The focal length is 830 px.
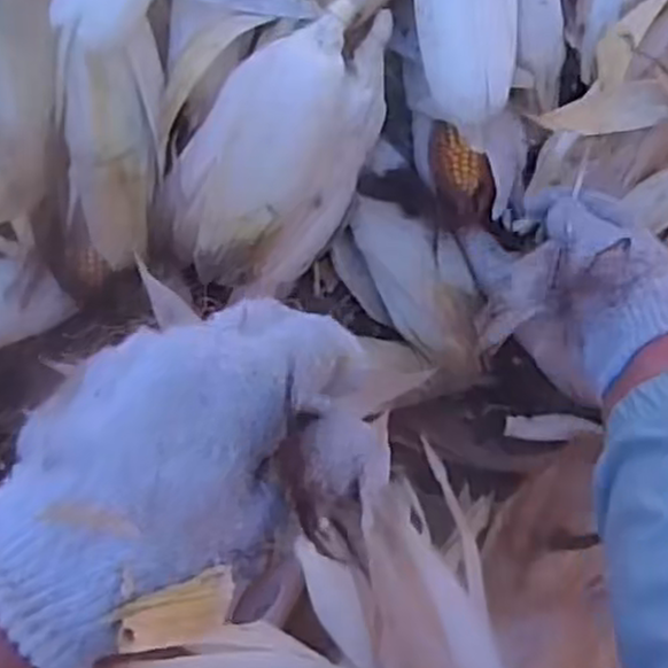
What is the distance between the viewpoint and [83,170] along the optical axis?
625 millimetres

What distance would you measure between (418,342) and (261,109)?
23.2 cm

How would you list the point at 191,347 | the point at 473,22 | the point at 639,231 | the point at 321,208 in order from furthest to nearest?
the point at 321,208
the point at 473,22
the point at 639,231
the point at 191,347

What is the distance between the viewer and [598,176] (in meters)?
0.618

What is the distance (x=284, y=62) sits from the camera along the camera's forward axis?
22.92 inches

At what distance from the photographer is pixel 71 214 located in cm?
63.0

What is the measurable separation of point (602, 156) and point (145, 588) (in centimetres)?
48.2

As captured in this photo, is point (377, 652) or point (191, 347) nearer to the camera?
point (191, 347)

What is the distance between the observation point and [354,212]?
688mm

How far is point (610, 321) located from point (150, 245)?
0.341 meters

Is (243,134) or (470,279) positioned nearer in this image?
(243,134)

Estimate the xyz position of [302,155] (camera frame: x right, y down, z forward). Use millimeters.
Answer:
(-24, -132, 611)

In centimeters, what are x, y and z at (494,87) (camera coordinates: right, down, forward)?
(11.4, -17.6, 60.0)

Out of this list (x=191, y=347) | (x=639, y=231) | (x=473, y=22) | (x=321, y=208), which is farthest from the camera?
(x=321, y=208)

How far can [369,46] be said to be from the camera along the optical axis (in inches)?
24.93

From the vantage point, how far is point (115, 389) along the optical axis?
0.916ft

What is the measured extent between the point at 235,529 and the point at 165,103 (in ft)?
1.399

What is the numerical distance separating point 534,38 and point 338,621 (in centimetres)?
44.8

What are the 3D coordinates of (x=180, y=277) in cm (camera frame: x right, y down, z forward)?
(-12.8, -4.7, 68.3)

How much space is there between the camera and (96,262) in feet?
2.041

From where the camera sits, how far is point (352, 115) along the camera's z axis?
0.622 metres

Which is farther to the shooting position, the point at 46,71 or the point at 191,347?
the point at 46,71

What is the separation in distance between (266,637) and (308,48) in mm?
402
